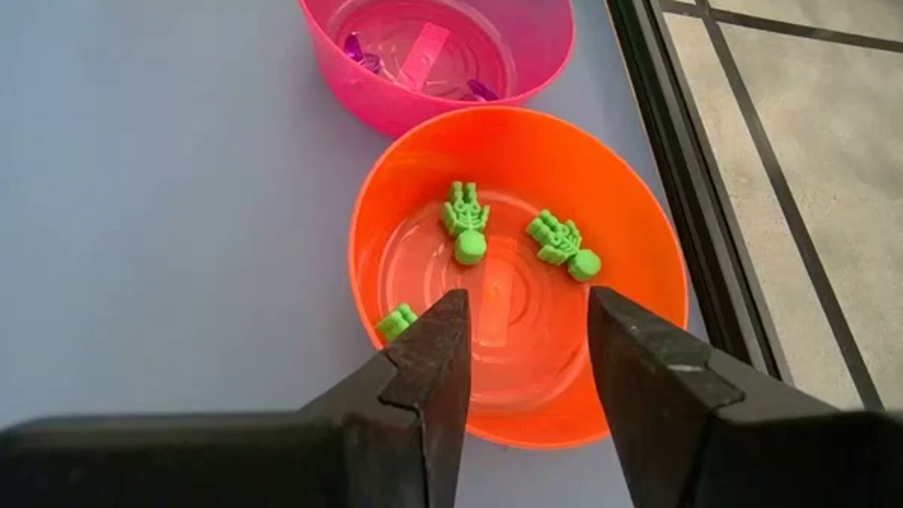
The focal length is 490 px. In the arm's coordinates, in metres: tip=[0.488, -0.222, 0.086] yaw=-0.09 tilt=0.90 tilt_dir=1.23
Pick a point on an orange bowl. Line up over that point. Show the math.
Orange bowl: pixel (633, 266)
Spot straight below the gripper: (439, 389)
Offset right in the image ≈ 0.069 m
Offset up in the image ≈ 0.046 m
Image right, in the arm's axes = (cos(yaw), sin(yaw)) = (cos(-0.09), sin(-0.09)) = (0.996, -0.090)
Image up, in the arm's axes = (-sin(yaw), cos(yaw)) = (0.090, 0.996)
Move = offset right × image right + offset up × image up = 0.069 × (0.996, -0.090) + 0.046 × (0.090, 0.996) = (0.073, 0.040) m
Goal = tip + move = (0.488, -0.222) + (0.073, 0.040) = (0.561, -0.182) m
Length of the move = √(0.073² + 0.040²) = 0.083 m
Already lined up (within 0.02 m)? 0.083 ≥ 0.02, so no
